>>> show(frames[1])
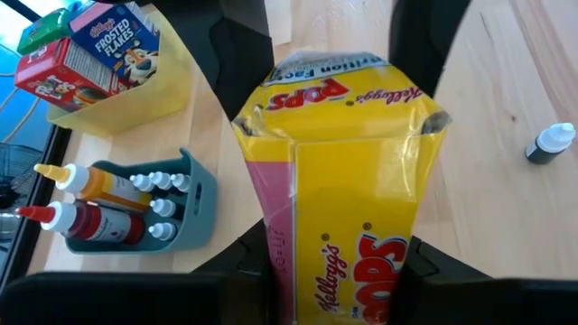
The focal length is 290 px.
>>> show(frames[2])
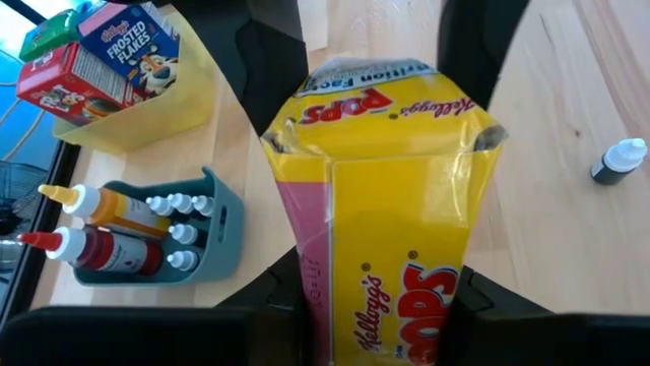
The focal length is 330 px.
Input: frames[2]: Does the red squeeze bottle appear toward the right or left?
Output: Left.
